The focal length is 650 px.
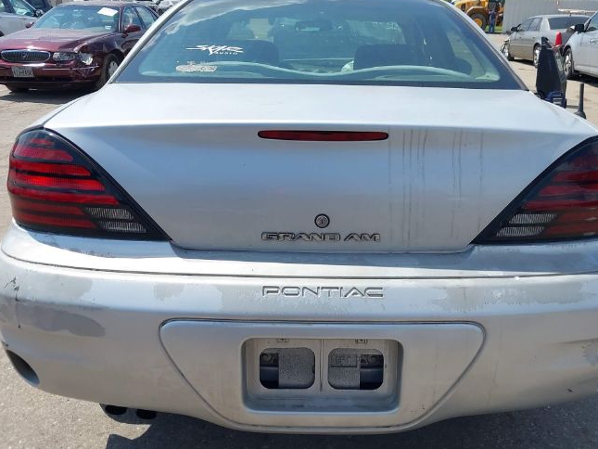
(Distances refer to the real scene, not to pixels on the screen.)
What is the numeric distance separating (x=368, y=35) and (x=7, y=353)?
1860 mm

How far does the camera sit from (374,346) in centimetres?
173

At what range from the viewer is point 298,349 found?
1.76m

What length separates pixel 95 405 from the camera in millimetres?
2630

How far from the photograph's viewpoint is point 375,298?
1.67 metres

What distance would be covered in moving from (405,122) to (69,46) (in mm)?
9488

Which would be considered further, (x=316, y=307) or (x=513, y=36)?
(x=513, y=36)

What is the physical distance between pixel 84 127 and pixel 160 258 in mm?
433

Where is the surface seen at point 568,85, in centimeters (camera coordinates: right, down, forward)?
(568, -292, 1350)

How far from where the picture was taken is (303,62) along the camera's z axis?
259cm

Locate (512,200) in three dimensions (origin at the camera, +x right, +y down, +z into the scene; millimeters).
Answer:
(584, -65, 1761)

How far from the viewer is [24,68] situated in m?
10.2

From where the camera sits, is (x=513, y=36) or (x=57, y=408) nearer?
(x=57, y=408)

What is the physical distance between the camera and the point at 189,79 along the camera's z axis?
7.67 feet

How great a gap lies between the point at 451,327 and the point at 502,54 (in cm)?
141

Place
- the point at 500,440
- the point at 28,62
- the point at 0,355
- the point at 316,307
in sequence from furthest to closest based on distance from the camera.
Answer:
1. the point at 28,62
2. the point at 0,355
3. the point at 500,440
4. the point at 316,307

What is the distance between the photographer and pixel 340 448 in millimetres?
2370

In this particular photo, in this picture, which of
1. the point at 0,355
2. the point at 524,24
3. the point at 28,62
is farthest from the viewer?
the point at 524,24

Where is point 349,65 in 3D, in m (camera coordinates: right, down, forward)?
(0.20, -0.63, 2.57)

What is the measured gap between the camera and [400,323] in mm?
1662

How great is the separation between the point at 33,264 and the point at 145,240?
322 millimetres

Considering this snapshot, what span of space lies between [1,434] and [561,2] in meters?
52.5

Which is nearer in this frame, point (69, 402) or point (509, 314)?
point (509, 314)
